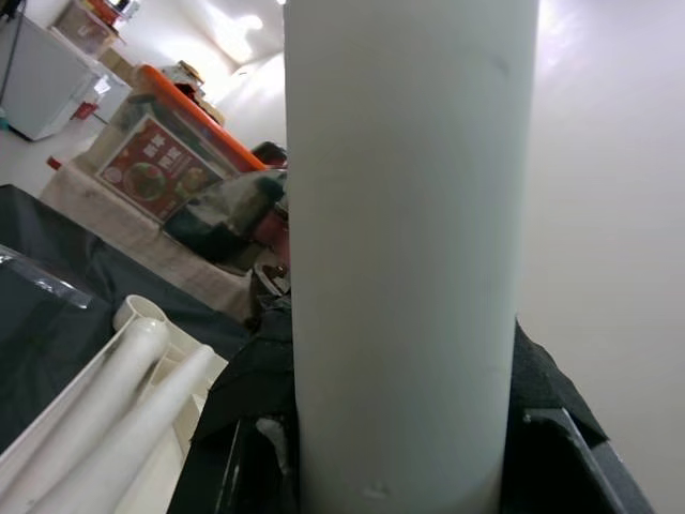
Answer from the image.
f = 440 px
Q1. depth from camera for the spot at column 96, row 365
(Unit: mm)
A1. roughly 414 mm

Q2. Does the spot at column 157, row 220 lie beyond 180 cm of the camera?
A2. no

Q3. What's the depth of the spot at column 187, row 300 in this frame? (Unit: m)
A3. roughly 0.773 m

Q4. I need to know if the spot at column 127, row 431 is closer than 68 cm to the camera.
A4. yes

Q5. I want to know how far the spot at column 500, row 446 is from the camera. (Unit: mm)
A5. roughly 60 mm

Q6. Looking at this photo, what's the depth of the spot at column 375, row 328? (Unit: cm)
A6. roughly 5.4 cm

